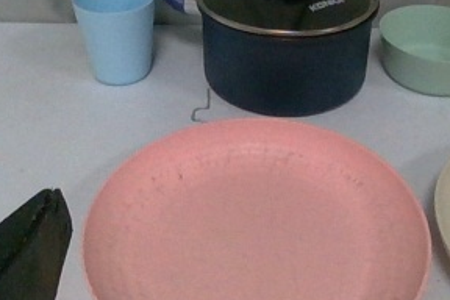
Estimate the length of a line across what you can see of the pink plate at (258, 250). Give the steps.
Physical size ≈ 22.2 cm
Edge pixels: (83, 253), (430, 253)
Apparent size = 430 − 83 = 347 px
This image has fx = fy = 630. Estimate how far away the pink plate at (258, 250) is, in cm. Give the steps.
Distance from the camera = focal length × physical size ÷ apparent size = 630 × 22.2 ÷ 347 = 40.3 cm
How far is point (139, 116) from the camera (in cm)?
56.7
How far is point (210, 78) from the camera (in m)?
0.597
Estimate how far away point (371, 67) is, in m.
0.645
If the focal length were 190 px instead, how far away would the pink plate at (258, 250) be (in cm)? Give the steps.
Distance from the camera = focal length × physical size ÷ apparent size = 190 × 22.2 ÷ 347 = 12.2 cm
